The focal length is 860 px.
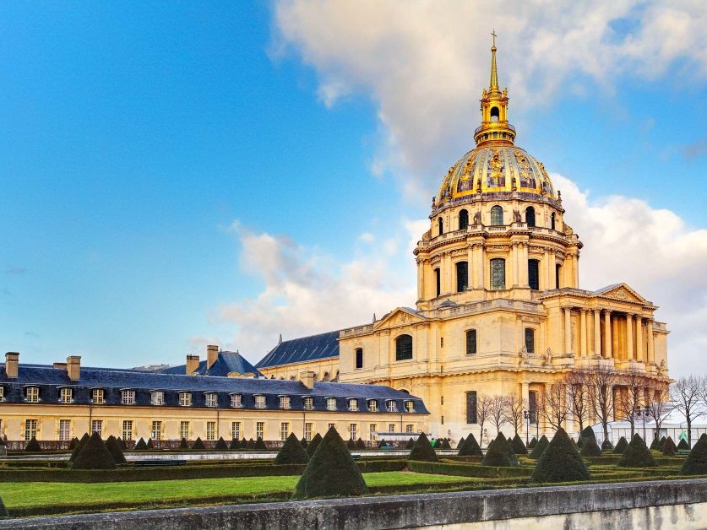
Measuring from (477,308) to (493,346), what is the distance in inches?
159

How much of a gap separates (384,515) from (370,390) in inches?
2393

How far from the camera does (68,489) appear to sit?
23036 millimetres

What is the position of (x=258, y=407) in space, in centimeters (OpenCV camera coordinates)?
(-663, 990, 5998)

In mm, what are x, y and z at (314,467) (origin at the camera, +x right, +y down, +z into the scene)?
(-748, 3914, 16622)

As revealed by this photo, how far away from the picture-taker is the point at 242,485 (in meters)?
24.2

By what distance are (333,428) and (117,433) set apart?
37.8 meters

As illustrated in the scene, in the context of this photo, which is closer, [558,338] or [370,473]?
[370,473]

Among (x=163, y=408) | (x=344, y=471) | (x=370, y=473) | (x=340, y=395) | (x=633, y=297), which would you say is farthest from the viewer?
(x=633, y=297)

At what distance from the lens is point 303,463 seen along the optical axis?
3109 cm

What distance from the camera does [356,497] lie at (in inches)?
460

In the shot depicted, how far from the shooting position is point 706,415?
6227cm

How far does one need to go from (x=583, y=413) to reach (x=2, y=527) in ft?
206

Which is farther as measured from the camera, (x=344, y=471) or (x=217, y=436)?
(x=217, y=436)

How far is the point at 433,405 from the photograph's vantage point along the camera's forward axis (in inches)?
3035

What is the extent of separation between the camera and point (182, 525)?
9.79 metres

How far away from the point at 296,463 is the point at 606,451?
22.6 meters

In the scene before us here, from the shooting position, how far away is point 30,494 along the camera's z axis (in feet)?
70.5

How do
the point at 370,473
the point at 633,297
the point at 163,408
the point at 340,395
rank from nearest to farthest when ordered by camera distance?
the point at 370,473 < the point at 163,408 < the point at 340,395 < the point at 633,297

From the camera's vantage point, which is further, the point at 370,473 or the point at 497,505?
the point at 370,473

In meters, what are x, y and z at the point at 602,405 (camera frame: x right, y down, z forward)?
(17.72, 10.00, 61.44)

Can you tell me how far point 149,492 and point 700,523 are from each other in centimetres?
1332

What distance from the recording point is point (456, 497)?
12.0 m
